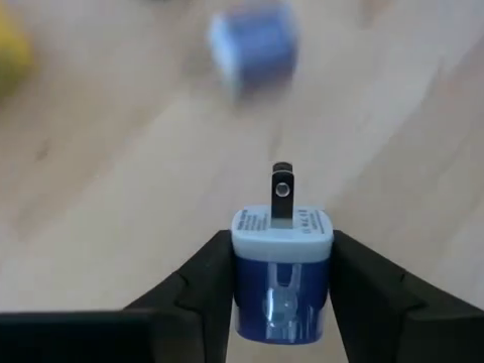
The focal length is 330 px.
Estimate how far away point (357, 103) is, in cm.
15.6
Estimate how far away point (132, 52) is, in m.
0.171
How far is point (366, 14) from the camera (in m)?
0.167
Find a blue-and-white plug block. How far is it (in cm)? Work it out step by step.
Position in the image: (282, 233)
Edge pixels: (236, 254), (330, 254)
Size in pixels = 330 - 236 = 94 px
True size ≈ 2.4 cm
Depth = focal length * true size / size in pixels = 330 * 2.4 / 94 = 8.4 cm
